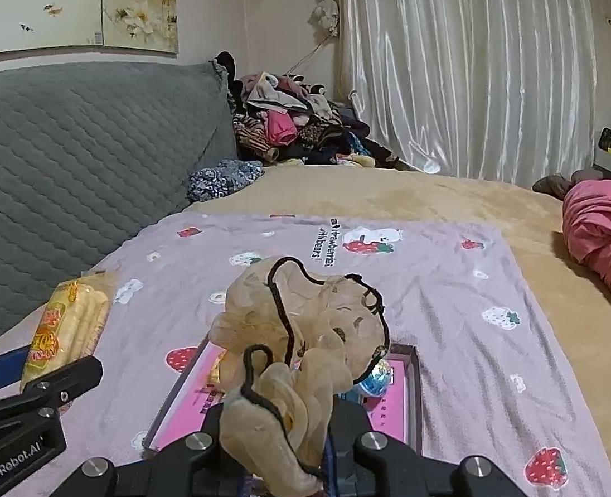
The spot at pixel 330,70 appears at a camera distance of 2.407m.
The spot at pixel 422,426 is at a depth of 0.326m.
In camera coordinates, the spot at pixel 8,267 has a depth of 0.547m.
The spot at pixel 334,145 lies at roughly 1.909m from the camera.
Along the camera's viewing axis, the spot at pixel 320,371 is 0.083m out.
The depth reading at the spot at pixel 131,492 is 0.054m.
